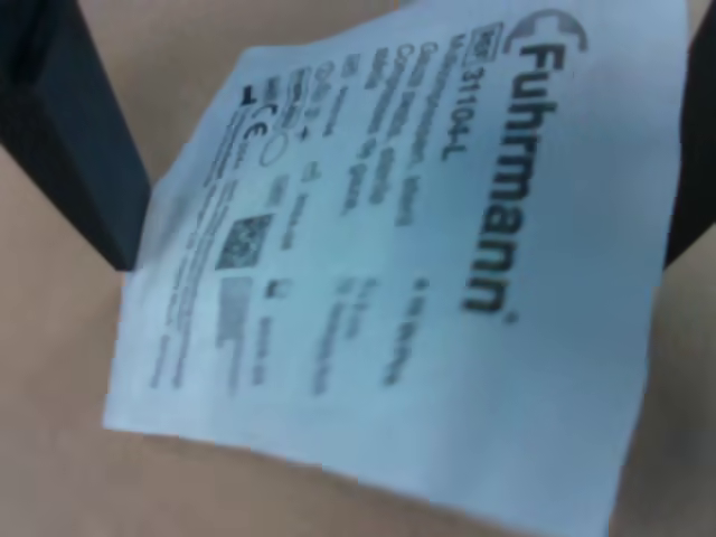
how far behind the point at (54, 385), depth-wise, is the point at (130, 35)? Report lengths in cm.
The point at (130, 35) is more remote from the camera than the point at (54, 385) by 3.3cm.
How far into the scene is the point at (18, 511), counting from the camera? Report lengths in cm.
In this image, the depth of the point at (18, 511) is roughly 10.7cm.
Depth reading at the point at (214, 500)? Report lengths in cm.
From the viewpoint of this photo, the point at (214, 500) is 11.0cm away.
whether the point at (130, 244) is farther from the viewer than the point at (336, 34)
Yes or no?
no
Let me know the depth of the point at (618, 512). Report lengths in cm.
The point at (618, 512) sits 11.4cm from the camera.
How far is the point at (54, 385) located from the point at (130, 244)? Report lengths in cm.
The point at (54, 385) and the point at (130, 244) sit about 2.8cm from each other.
I need the actual distance from the point at (130, 35) to the point at (336, 34), not the on-screen one. Report lengths in cm.
The 3D distance between the point at (130, 35) and the point at (336, 34) comes to 4.4cm.
